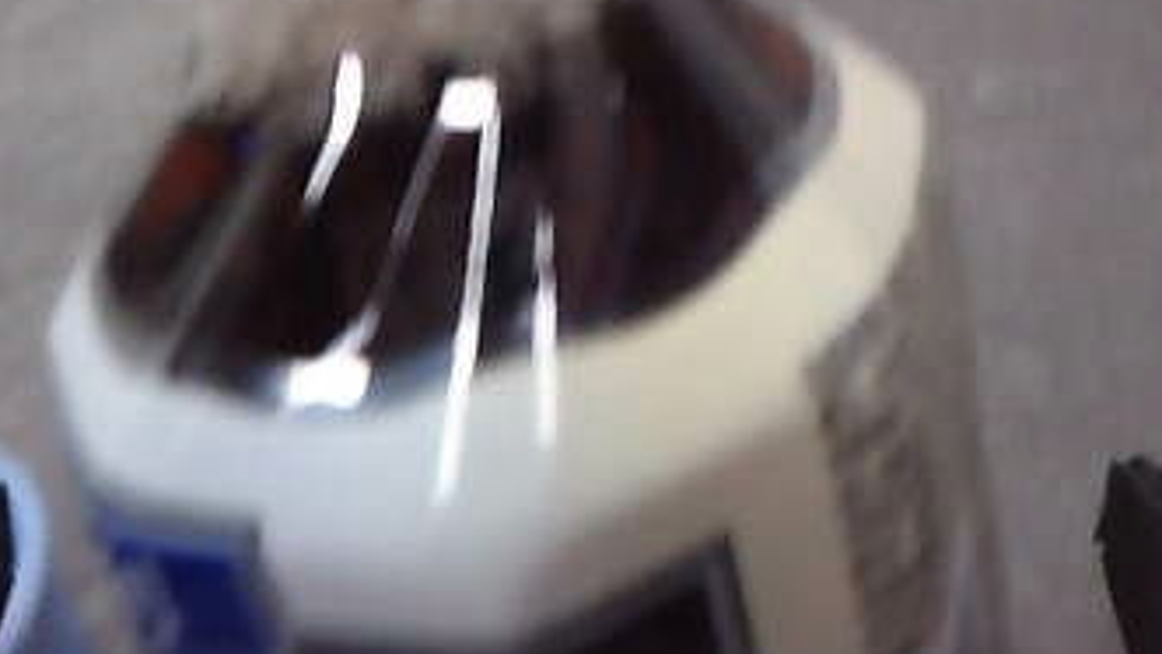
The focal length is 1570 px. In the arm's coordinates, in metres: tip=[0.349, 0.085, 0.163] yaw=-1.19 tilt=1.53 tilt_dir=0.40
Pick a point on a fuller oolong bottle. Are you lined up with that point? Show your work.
Fuller oolong bottle: pixel (516, 344)
Spot straight below the gripper: (569, 516)
Error right in the image: about 0.005 m, after correcting for the viewing angle (in raw pixels, the point is left of the landing spot)
Error up in the image: about -0.018 m, after correcting for the viewing angle (in raw pixels, the point is above the landing spot)
Image right, in the arm's axes = (cos(yaw), sin(yaw)) = (cos(-1.19), sin(-1.19)) = (0.372, -0.928)
Image up, in the arm's axes = (-sin(yaw), cos(yaw)) = (0.928, 0.372)
Move = error right * image right + error up * image up = 0.005 * (0.372, -0.928) + (-0.018) * (0.928, 0.372) = (-0.015, -0.011) m
Goal = tip + move = (0.349, 0.085) + (-0.015, -0.011) = (0.334, 0.074) m
Length of the move = sqrt((-0.015)^2 + (-0.011)^2) = 0.019 m
Lined up (within 0.02 m)? 0.019 < 0.02, so yes
